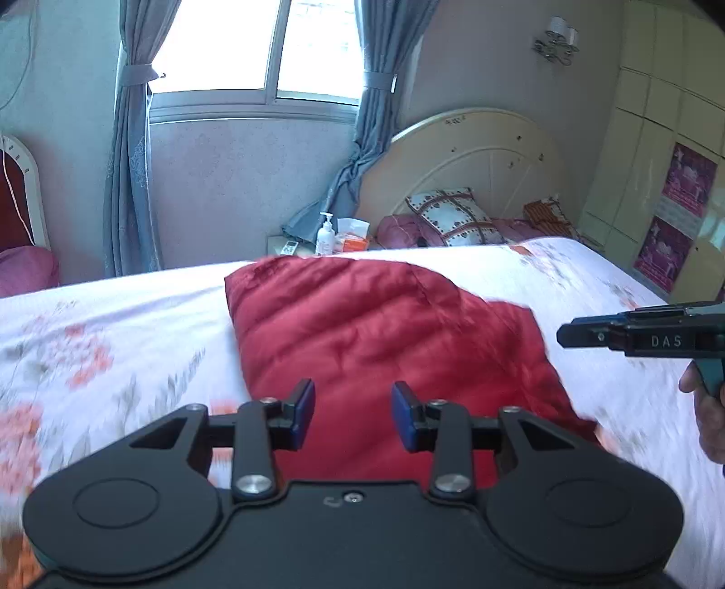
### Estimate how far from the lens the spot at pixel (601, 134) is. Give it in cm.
It's roughly 176.4 cm from the lens.

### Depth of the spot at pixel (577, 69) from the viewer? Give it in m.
Roughly 1.345 m.

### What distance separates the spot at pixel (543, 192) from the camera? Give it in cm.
178.9 cm, roughly.

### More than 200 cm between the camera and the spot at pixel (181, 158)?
no

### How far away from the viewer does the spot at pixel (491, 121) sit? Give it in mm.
Close to 1359 mm.

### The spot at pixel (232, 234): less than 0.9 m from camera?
no

